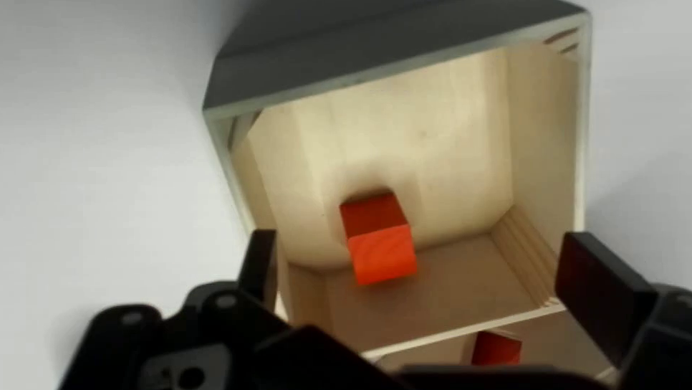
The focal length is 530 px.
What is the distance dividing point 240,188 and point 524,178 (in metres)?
0.145

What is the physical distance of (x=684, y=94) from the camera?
27.0cm

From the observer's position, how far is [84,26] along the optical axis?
0.671 ft

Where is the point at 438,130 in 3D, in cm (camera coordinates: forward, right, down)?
(25.6, 4.4, -3.1)

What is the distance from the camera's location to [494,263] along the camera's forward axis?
27.5cm

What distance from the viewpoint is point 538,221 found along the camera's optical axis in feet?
0.854

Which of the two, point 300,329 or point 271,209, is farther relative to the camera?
point 271,209

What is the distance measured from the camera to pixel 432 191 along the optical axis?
0.274m

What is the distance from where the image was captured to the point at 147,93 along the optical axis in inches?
8.79

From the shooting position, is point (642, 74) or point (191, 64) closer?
point (191, 64)

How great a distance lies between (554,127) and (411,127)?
0.065 m

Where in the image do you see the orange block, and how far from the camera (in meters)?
(381, 241), 0.251 meters

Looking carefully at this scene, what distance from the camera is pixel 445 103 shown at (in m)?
0.250

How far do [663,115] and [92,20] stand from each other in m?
0.272

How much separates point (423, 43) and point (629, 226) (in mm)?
198

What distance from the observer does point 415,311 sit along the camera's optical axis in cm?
25.6

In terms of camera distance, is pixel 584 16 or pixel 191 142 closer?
pixel 584 16

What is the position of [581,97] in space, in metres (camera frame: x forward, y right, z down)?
(0.189, 0.082, -0.034)
